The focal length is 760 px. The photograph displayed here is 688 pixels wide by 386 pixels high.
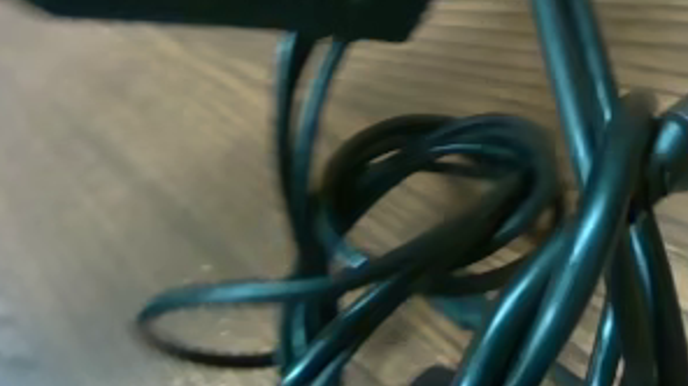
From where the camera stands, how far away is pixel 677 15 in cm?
22.8

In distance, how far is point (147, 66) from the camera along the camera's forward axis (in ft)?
1.525

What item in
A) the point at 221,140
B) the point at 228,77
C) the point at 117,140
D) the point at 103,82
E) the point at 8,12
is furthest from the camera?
the point at 8,12

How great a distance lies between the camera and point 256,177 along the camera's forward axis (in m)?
0.327

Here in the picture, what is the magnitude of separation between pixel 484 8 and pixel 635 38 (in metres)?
0.074

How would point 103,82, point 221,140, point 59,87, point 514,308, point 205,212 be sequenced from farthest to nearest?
point 59,87 → point 103,82 → point 221,140 → point 205,212 → point 514,308

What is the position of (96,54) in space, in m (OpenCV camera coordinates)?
(-0.157, -0.090, 0.526)

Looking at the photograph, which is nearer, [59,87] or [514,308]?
[514,308]

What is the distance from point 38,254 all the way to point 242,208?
0.149 meters

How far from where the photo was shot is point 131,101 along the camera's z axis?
45.1 cm

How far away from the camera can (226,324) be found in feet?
0.941

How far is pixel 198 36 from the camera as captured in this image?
0.445 meters

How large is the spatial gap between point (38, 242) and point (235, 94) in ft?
0.443

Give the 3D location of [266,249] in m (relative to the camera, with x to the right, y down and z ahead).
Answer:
(-0.028, 0.022, 0.297)

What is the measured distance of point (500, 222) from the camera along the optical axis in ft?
0.632

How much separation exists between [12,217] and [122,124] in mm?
85

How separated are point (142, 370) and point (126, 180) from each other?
0.126m

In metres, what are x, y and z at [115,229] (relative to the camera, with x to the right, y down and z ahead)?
(-0.105, 0.017, 0.379)

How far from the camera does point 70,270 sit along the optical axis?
0.384 m

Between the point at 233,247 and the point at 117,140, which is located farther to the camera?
the point at 117,140

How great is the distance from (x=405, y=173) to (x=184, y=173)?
6.67 inches

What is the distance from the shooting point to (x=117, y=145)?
43.0cm

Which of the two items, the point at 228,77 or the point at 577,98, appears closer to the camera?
the point at 577,98
